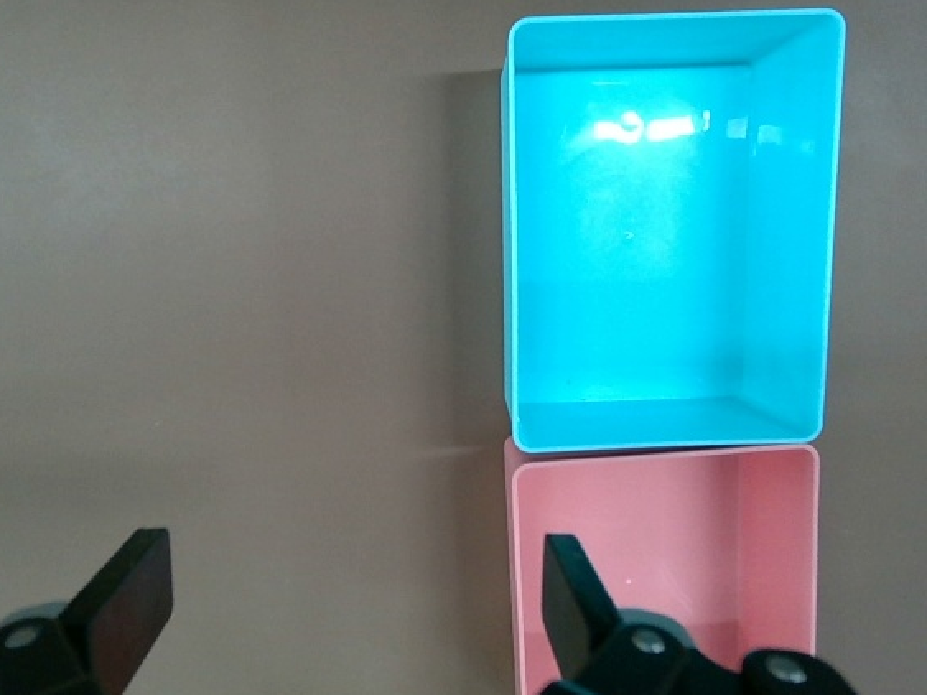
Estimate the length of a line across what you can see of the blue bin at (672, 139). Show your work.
True span ≈ 32.1 cm
Edges: (673, 13), (673, 445)
Span in pixels = 445 - 13 = 432 px
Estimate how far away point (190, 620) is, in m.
0.61
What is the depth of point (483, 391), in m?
0.58
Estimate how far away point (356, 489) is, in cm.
59.3
